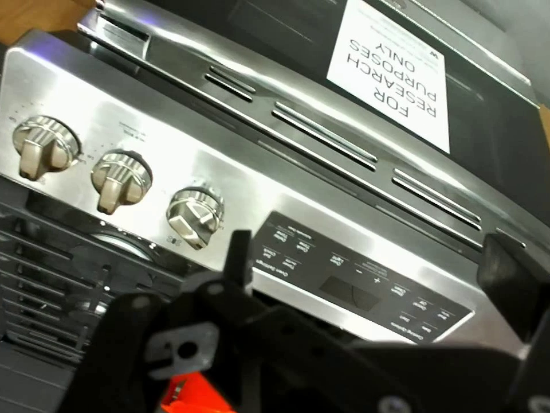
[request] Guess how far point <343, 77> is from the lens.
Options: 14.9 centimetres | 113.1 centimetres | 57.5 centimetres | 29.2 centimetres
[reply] 57.5 centimetres
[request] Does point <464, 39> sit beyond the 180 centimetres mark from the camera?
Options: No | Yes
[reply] No
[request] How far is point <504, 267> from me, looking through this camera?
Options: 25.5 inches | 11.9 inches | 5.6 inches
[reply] 5.6 inches
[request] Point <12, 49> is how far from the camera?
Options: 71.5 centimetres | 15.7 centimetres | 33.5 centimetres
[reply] 33.5 centimetres
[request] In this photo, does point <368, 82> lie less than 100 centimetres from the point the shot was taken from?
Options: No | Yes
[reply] Yes
